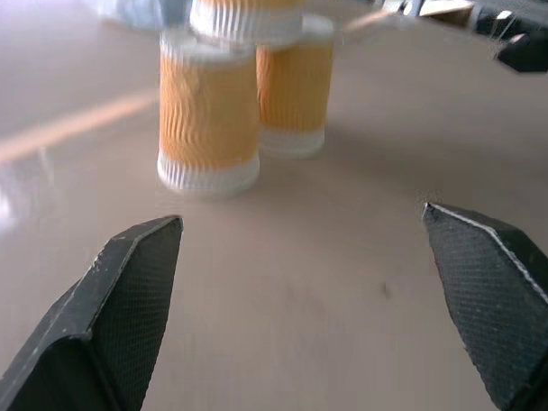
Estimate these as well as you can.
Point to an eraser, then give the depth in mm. Can't see any eraser
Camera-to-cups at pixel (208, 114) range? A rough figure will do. 211 mm
